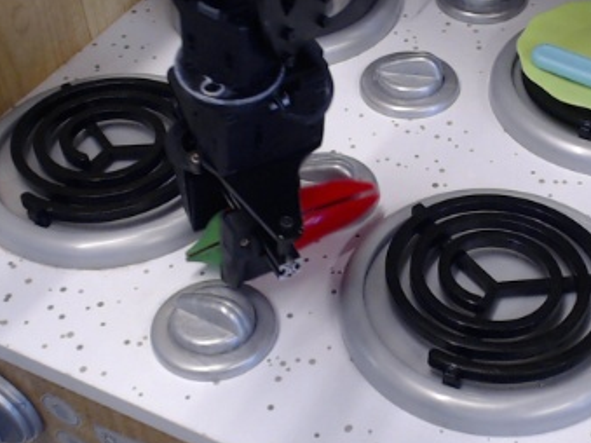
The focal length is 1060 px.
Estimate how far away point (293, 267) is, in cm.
42.3
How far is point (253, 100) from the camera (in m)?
0.383
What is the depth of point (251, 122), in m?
0.401
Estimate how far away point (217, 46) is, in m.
0.371
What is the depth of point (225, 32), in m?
0.363
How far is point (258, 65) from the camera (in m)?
0.380
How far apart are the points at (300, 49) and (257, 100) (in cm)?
2.5
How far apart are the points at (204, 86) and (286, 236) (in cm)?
6.4
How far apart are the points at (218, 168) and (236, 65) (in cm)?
5.5
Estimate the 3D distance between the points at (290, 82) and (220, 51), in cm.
3.3
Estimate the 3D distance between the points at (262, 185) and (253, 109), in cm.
3.4
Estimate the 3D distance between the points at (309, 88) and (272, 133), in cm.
2.4
